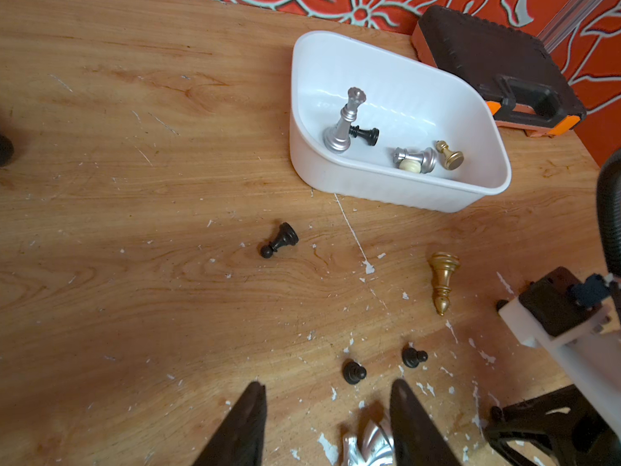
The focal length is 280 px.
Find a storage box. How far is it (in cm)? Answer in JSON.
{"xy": [390, 192], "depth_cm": 28.5}
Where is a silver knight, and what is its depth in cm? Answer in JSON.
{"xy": [368, 448], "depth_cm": 19.9}
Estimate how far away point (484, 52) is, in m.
0.427
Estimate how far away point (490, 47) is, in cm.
44.0
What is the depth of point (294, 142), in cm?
26.3
